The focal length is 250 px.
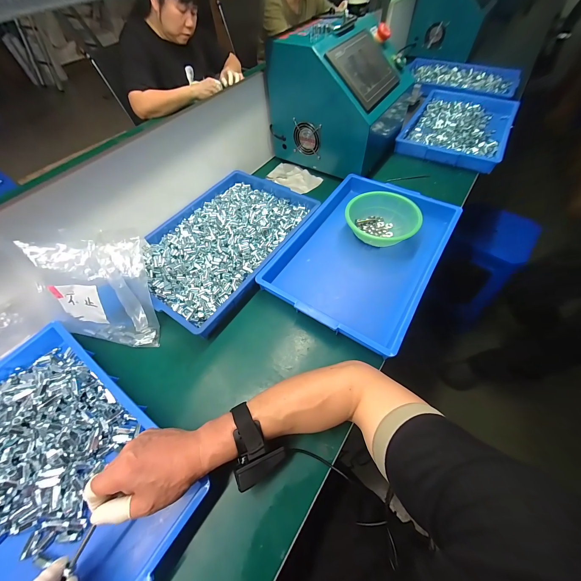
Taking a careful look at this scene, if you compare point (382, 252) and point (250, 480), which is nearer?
point (250, 480)

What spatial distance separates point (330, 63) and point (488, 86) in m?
0.804

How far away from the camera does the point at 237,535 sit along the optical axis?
0.329 metres

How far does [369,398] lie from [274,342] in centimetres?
20.9

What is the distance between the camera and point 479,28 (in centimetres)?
105.4

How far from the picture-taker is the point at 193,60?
109.2 cm

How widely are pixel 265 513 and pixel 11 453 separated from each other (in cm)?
38.0

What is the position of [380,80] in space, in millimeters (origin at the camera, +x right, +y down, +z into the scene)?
(218, -508, 597)

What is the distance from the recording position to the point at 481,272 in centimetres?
101.6

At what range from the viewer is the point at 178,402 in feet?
1.356

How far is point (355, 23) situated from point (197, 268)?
27.60 inches

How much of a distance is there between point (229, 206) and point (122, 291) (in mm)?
331

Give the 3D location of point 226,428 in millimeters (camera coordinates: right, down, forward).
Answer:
(-82, 177, 317)

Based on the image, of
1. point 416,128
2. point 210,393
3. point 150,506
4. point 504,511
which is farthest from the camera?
point 416,128

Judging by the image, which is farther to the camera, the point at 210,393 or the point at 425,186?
the point at 425,186

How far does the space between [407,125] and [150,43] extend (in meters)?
1.038

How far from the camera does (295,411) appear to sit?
0.327 meters

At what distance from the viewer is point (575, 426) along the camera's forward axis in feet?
3.052

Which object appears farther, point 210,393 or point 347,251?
point 347,251

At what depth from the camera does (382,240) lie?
55.7cm

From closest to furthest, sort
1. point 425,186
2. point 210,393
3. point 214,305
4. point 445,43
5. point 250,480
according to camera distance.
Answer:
point 250,480
point 210,393
point 214,305
point 425,186
point 445,43

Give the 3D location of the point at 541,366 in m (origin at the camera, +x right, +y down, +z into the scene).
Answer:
(0.918, 0.279, 0.901)

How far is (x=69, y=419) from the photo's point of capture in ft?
1.237
